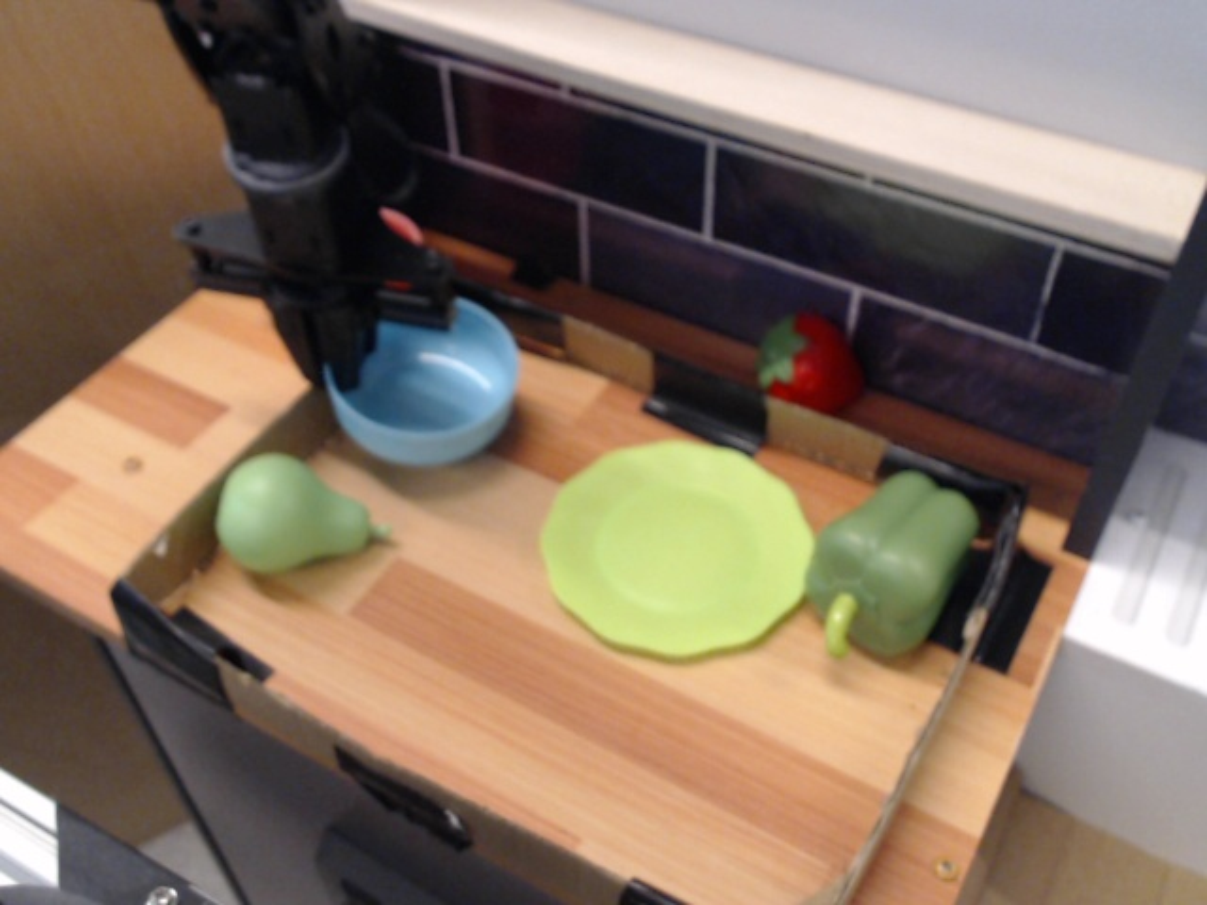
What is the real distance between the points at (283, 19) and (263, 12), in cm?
0.6
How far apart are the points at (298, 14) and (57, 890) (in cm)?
23.0
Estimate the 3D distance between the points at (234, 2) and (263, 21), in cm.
1.8
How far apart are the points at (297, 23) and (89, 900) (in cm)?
22.8
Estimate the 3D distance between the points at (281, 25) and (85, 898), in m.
0.23
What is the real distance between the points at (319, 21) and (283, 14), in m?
0.02
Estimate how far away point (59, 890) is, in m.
0.26
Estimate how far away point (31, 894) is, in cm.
25.9
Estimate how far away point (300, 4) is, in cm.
31.3
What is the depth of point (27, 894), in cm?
25.9
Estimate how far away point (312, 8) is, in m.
0.32
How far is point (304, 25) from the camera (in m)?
0.32
